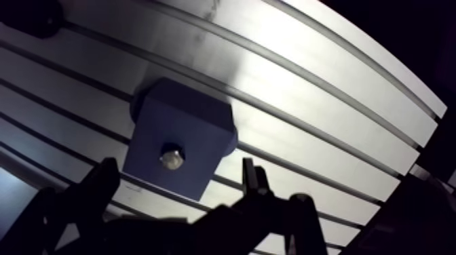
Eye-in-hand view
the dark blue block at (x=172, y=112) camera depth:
19.3 centimetres.
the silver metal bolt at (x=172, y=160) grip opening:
1.6 centimetres.
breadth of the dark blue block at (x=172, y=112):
7.3 centimetres.
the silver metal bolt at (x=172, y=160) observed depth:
19.8 centimetres.
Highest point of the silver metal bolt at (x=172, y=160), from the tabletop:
8.1 centimetres.
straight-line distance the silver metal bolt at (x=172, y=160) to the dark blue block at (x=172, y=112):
3.7 centimetres.
